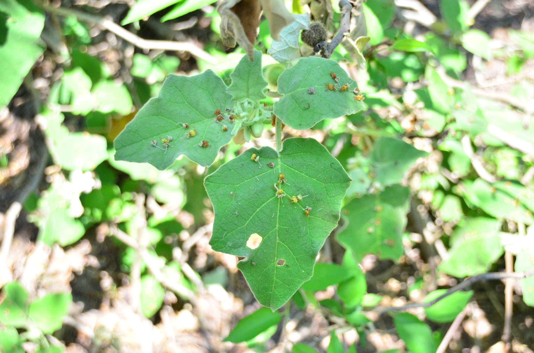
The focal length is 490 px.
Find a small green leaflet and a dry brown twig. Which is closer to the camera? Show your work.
Small green leaflet: at (276, 214), depth ≈ 26.0 cm
Dry brown twig: at (132, 36), depth ≈ 45.5 cm
Compare the depths: 26.0 < 45.5
Closer: small green leaflet
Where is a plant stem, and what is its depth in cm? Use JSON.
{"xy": [279, 134], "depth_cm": 28.2}
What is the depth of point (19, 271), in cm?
56.0
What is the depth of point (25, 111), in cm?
54.4
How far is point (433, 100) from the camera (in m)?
0.446
